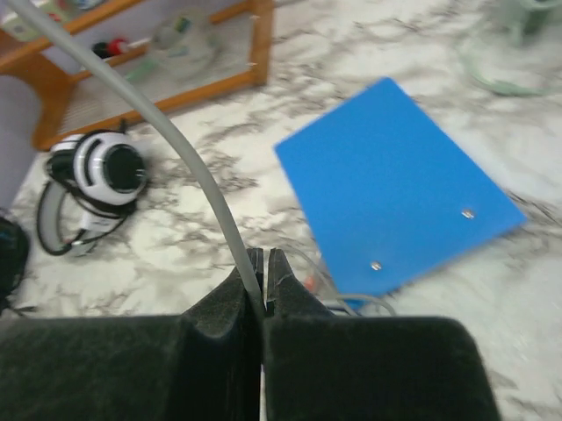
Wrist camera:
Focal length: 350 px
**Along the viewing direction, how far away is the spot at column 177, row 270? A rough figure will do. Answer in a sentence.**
The distance between the lens and the spot at column 177, row 270 is 420 mm.

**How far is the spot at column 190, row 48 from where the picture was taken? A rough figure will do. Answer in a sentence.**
Looking through the camera, the spot at column 190, row 48 is about 522 mm away.

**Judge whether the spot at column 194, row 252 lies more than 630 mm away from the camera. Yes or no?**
No.

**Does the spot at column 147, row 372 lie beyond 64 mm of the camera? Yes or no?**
No.

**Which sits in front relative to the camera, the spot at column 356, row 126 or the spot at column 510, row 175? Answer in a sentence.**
Between the spot at column 356, row 126 and the spot at column 510, row 175, the one closer to the camera is the spot at column 510, row 175.

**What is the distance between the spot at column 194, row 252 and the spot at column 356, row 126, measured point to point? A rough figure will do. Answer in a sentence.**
The 3D distance between the spot at column 194, row 252 and the spot at column 356, row 126 comes to 242 mm.

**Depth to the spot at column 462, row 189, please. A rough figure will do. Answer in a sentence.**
The estimated depth of the spot at column 462, row 189 from the camera is 301 mm.

